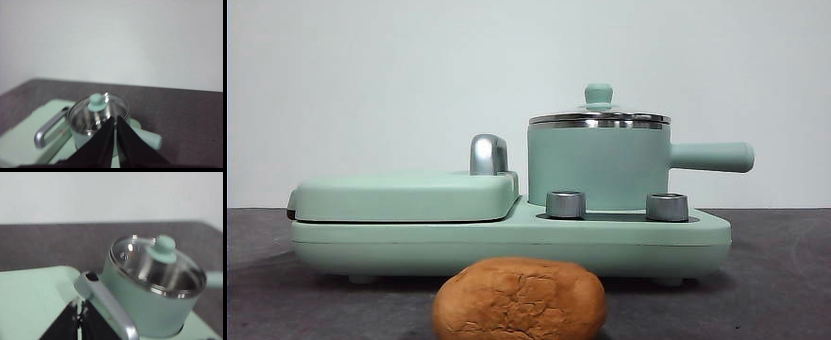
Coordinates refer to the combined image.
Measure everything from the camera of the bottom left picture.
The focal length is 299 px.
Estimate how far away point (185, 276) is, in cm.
48.8
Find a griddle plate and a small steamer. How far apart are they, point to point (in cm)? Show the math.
Griddle plate: at (22, 311), depth ≈ 40.2 cm
Small steamer: at (154, 298), depth ≈ 42.1 cm
Difference across the image ≈ 18.1 cm
Depth difference = 42.1 - 40.2 = 1.9 cm
Total distance = √(difference across the image² + depth difference²) = √(18.1² + 1.9²) = 18.2 cm
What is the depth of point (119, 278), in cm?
44.7
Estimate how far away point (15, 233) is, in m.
0.754
